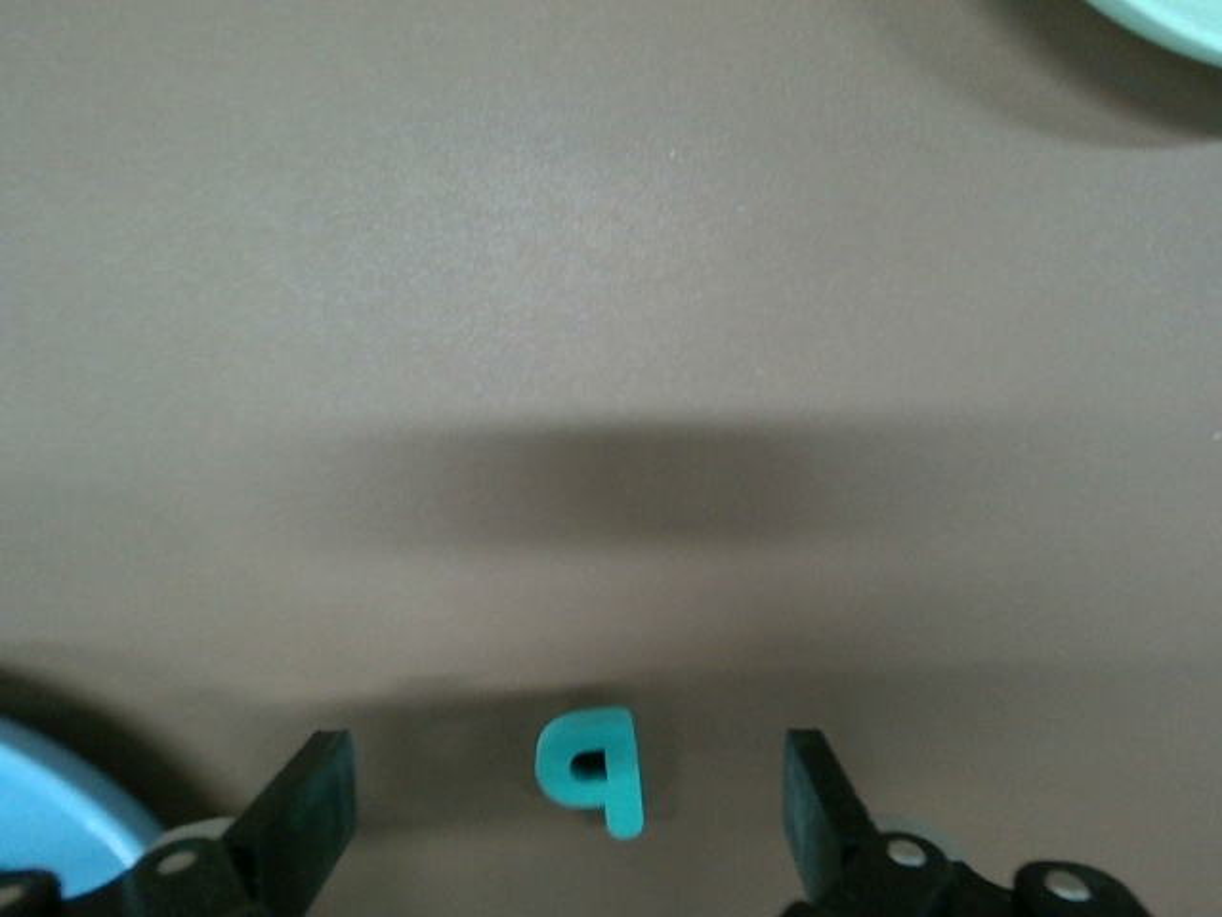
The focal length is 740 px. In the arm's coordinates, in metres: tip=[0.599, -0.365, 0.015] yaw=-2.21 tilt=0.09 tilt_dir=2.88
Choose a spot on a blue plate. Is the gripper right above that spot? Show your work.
Blue plate: at (1194, 37)
Spot straight below the gripper: (573, 697)
Error right in the picture ≈ 0.123 m
Error up in the picture ≈ 0.144 m
Picture right, in the arm's axes = (cos(yaw), sin(yaw)) = (cos(-2.21), sin(-2.21)) = (-0.597, -0.803)
Picture up, in the arm's axes = (-sin(yaw), cos(yaw)) = (0.803, -0.597)
Move = error right × picture right + error up × picture up = 0.123 × (-0.597, -0.803) + 0.144 × (0.803, -0.597) = (0.042, -0.185) m
Target = tip + move = (0.599, -0.365) + (0.042, -0.185) = (0.641, -0.550) m
Distance to move = √(0.042² + (-0.185)²) = 0.190 m
Lined up (within 0.02 m)? 0.190 ≥ 0.02, so no
